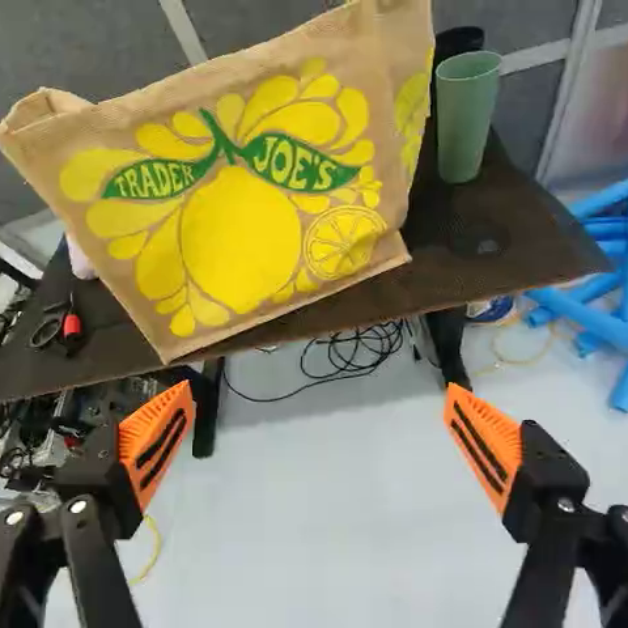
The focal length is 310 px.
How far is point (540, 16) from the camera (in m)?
0.672
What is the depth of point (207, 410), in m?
1.142
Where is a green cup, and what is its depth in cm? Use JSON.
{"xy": [466, 144], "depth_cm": 52.6}
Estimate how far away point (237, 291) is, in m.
0.460
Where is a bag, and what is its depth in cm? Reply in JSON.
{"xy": [230, 192], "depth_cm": 40.4}
